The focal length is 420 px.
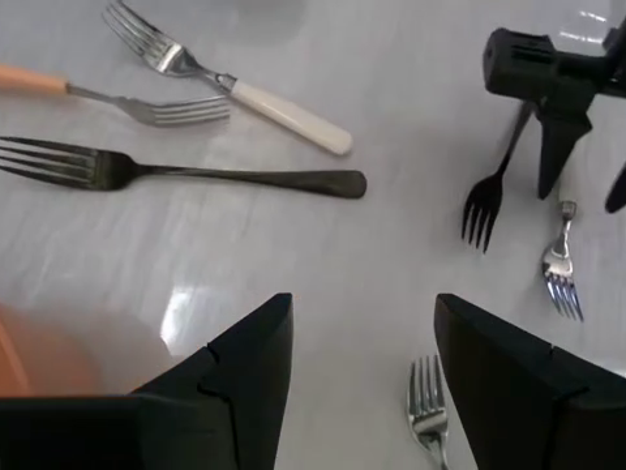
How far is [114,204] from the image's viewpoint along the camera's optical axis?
259 millimetres

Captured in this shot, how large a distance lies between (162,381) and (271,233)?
0.21 meters

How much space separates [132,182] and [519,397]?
252mm

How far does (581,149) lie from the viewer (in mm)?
335

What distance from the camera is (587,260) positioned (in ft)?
1.01

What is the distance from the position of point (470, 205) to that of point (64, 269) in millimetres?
264

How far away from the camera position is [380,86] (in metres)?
0.31

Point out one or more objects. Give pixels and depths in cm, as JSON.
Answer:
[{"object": "white-handled fork", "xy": [252, 97], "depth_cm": 28.1}, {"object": "black fork", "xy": [166, 170], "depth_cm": 26.5}, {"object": "orange-handled fork", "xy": [35, 85], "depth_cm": 25.3}]

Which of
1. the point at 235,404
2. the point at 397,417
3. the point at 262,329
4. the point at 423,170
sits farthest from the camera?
the point at 423,170

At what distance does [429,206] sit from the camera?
29.6 cm

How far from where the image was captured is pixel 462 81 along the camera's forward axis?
0.33 meters

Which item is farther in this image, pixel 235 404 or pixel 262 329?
pixel 262 329

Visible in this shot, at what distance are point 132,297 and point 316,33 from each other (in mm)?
224

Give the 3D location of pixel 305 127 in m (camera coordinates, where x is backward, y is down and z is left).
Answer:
(-0.285, -0.072, 0.005)

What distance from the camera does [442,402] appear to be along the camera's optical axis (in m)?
0.26

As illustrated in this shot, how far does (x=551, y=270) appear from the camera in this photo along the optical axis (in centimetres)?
29.9

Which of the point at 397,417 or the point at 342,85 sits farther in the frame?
the point at 342,85

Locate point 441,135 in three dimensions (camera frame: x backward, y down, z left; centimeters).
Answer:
(-31.3, -7.5, -9.6)
